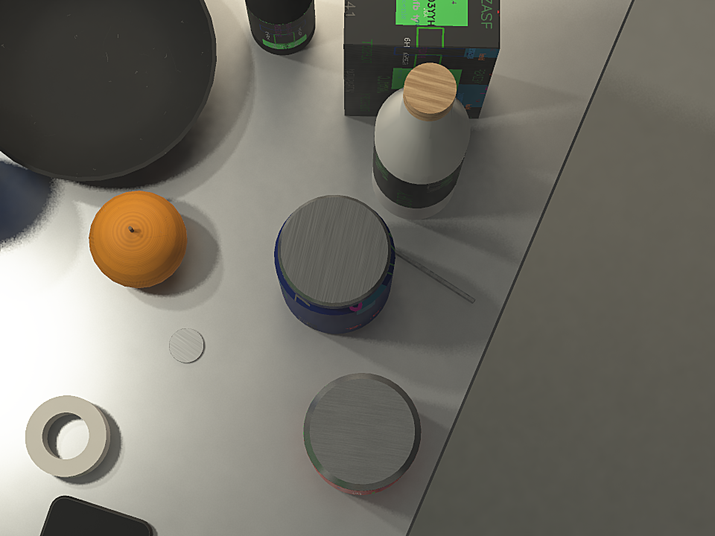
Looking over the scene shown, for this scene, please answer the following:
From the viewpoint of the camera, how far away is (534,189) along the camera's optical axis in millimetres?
1120

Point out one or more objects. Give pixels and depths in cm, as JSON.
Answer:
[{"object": "bottle", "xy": [420, 144], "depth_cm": 94.9}]

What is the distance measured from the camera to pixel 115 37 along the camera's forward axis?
1.13m

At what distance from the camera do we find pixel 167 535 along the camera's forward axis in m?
1.08

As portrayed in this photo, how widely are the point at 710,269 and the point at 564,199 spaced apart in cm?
19.7

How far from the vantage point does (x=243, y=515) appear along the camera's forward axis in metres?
1.08

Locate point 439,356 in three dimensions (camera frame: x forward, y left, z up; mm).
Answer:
(1099, -57, -62)

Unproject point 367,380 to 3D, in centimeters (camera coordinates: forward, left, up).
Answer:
(98.6, -0.6, -7.1)

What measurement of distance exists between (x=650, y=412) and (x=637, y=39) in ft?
1.52

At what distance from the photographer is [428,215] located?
3.639ft

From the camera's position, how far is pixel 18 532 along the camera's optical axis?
107.7 centimetres

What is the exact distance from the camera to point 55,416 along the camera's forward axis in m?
1.08

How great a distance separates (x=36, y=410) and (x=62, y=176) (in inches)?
6.35

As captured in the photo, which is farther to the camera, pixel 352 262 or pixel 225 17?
pixel 225 17

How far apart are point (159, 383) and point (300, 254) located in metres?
0.17

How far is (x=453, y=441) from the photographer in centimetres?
187.1

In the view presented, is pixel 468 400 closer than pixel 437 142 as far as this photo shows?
No

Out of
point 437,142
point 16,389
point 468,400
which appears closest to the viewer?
point 437,142
